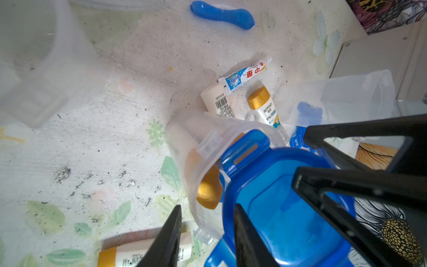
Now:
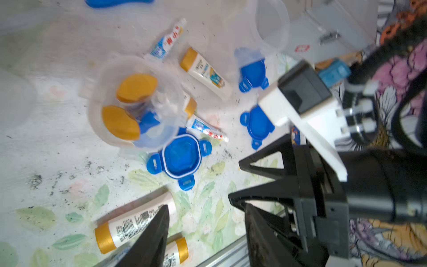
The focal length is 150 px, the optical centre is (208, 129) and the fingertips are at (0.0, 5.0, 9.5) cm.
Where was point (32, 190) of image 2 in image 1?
[54, 184]
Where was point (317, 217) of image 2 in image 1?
out of view
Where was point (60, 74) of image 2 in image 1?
[136, 68]
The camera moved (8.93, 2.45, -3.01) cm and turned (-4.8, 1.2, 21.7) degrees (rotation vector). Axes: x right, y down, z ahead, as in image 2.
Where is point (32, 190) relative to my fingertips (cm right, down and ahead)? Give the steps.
Match in image 1: (54, 184)
Lens distortion: small
Without the rotation = (54, 184) rotated by (4.8, -1.2, -21.7) degrees = (83, 223)
Disparity in x = 83 − 32 = 51 px
Pixels from centre = 83 − 208 = -125 px
Depth = (focal length × move right − pixels from centre × move ahead) / disparity = (150 × 8.93 − (-125) × (-3.01)) / 51 = (1339.5 − 376.25) / 51 = 963.25 / 51 = 18.9 cm
Right of the camera ≈ -22.3 cm
Down from the camera ≈ 7.3 cm
From the fingertips = (right, down, depth) − fingertips = (-22.3, 7.3, 18.9) − (0.0, 5.0, 9.5) = (-22.3, 2.3, 9.4) cm
Between the fingers? no
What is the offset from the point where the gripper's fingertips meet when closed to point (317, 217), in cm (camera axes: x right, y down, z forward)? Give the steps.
Match in image 1: out of view, so can't triangulate
Depth ≈ 11.9 cm
Right of the camera ≈ 8.6 cm
Down from the camera ≈ 6.5 cm
From the fingertips = (right, down, depth) − fingertips = (8.6, 6.5, 11.9) − (0.0, 5.0, 9.5) = (8.6, 1.5, 2.4) cm
Between the fingers? no
